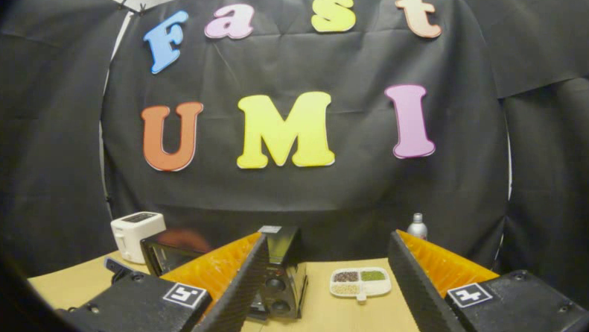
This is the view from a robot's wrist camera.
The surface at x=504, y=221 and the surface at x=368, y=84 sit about 84.0 cm from each other.
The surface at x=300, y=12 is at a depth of 80.4 cm.
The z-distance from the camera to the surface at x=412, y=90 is 74.5 cm.
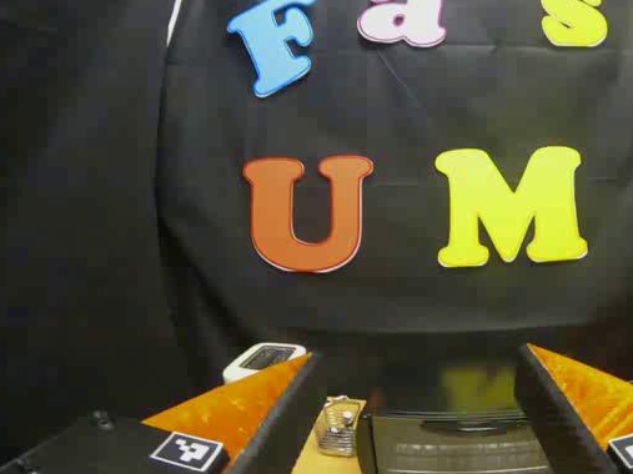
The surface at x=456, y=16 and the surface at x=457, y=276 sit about 69.3 cm from each other.
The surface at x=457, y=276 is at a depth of 78.7 cm.
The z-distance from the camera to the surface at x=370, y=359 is 84.9 cm.
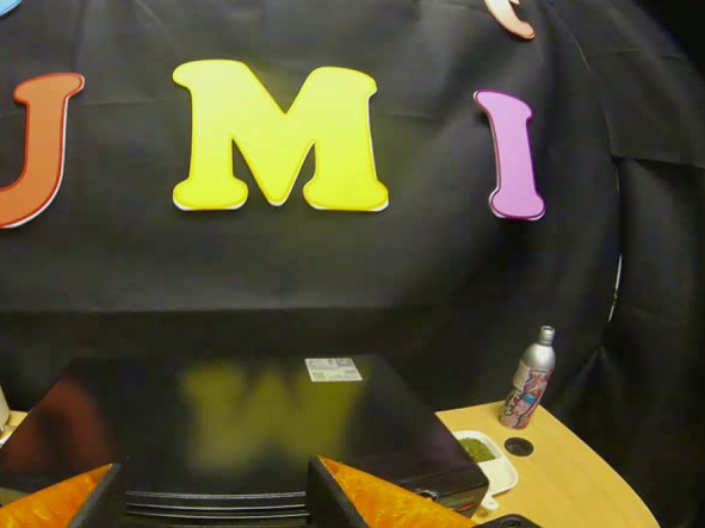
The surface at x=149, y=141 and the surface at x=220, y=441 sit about 46.8 cm from each other.
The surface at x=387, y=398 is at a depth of 28.2 cm.
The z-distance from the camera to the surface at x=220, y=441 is 19.8 cm.
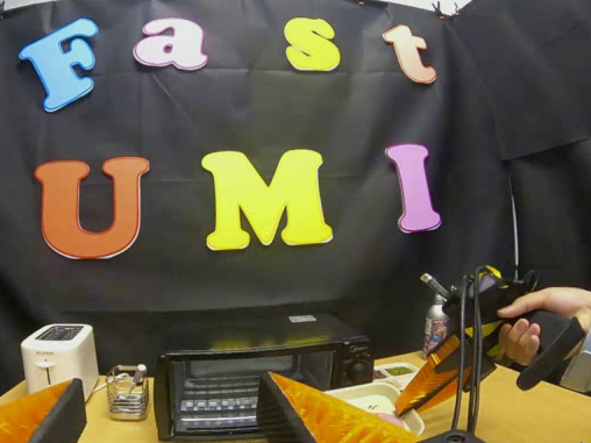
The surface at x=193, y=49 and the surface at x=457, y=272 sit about 107.0 cm from each other.
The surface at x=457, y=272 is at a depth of 104.0 cm.
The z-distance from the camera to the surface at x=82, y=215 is 80.5 cm.
